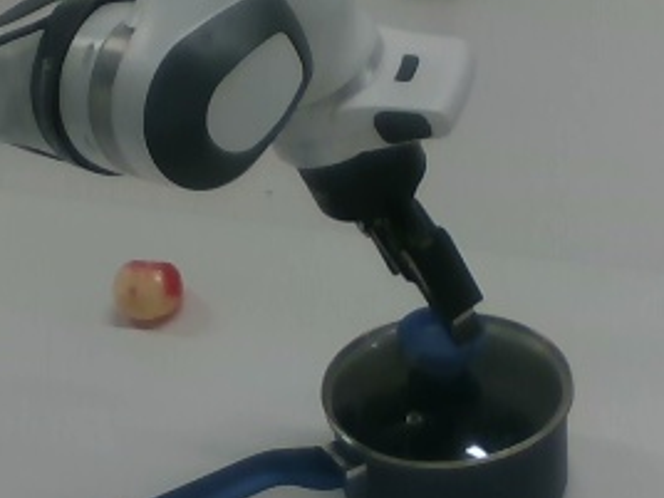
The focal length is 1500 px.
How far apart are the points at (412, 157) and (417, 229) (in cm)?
4.4
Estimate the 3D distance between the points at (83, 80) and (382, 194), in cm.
20.8
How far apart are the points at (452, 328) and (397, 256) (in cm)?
6.2
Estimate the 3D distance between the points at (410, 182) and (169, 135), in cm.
19.9
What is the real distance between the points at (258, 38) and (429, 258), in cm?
19.9
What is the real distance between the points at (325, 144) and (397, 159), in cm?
5.4
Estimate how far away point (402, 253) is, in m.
0.942
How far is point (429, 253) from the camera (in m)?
0.898
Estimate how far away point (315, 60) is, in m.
0.830
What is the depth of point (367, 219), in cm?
91.3
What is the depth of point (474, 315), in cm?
95.3
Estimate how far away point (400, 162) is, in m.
0.897
